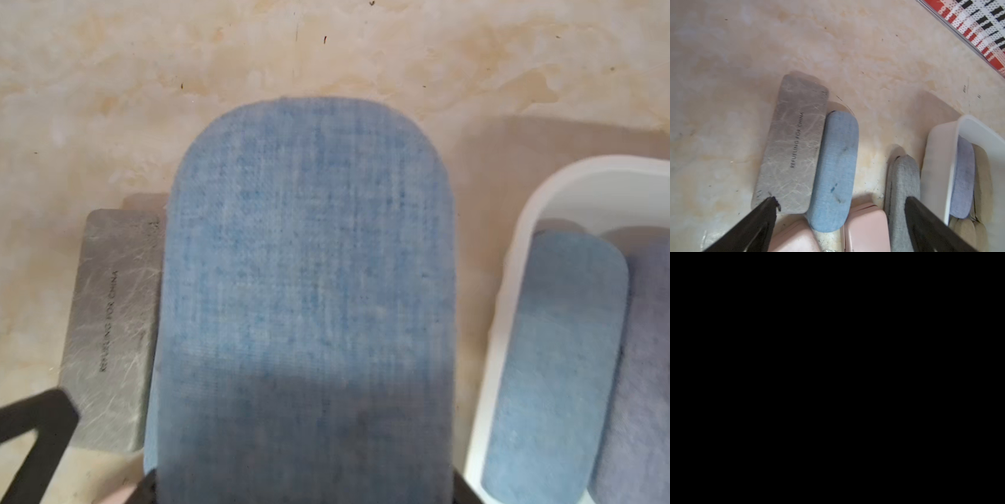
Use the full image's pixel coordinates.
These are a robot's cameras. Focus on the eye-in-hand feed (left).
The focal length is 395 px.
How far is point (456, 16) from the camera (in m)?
0.32
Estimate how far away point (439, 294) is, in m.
0.08
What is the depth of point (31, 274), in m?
0.34
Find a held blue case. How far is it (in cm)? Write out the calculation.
Location: (307, 293)
Edge pixels: (155, 364), (453, 368)
Apparent span = √((453 - 155)² + (368 - 364)²) = 298 px
Physical span ≈ 6.1 cm
Distance from the camera = focal length · physical span / apparent span = 395 · 6.1 / 298 = 8.1 cm
